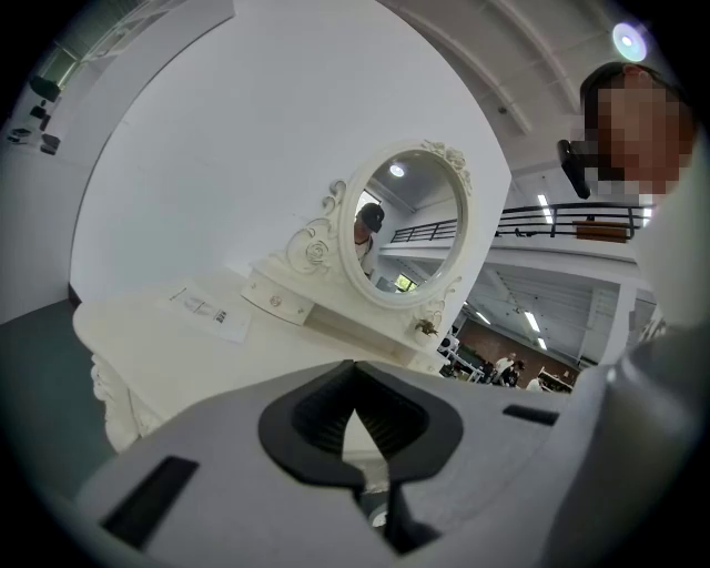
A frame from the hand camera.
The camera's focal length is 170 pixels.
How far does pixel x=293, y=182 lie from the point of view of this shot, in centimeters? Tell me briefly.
From the lens, pixel x=293, y=182 is about 42.2 centimeters away.

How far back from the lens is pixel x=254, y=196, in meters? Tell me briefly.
Looking through the camera, pixel x=254, y=196 is about 0.404 meters away.

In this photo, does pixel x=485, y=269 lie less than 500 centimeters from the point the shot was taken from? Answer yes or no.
yes

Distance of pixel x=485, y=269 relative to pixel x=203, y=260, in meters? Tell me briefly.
The distance of pixel x=203, y=260 from pixel x=485, y=269 is about 3.862 meters.

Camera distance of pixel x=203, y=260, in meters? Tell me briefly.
Looking through the camera, pixel x=203, y=260 is about 0.400 meters away.

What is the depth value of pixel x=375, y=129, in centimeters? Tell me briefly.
The distance from the camera to pixel x=375, y=129 is 43.9 centimeters.

